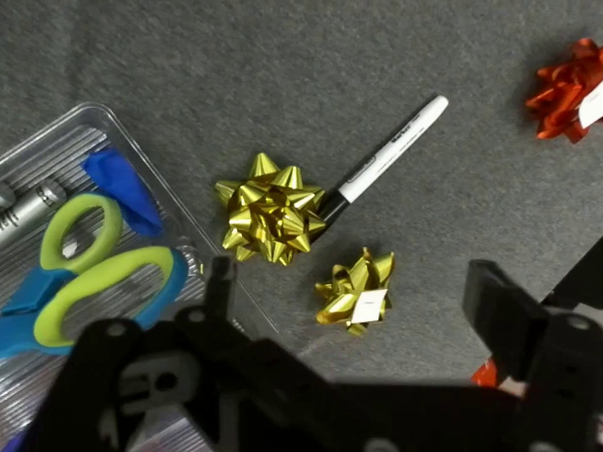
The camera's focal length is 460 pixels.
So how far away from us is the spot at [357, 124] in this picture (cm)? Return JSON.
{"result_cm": 28.5}
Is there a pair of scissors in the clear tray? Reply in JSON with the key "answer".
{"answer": "yes"}
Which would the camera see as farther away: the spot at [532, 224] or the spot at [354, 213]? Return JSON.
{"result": "spot at [532, 224]"}
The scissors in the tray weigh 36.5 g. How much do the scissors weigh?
The scissors weigh 36.5 g.
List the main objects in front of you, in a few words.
Gold bows, red bow, marker, scissors, clear tray
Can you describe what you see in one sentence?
Shiny gold gift bows and a white marker with a black end lie on a grey surface, with a red bow at the right and a clear tray holding green and blue scissors at the left.
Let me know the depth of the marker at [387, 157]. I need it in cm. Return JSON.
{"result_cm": 29.4}
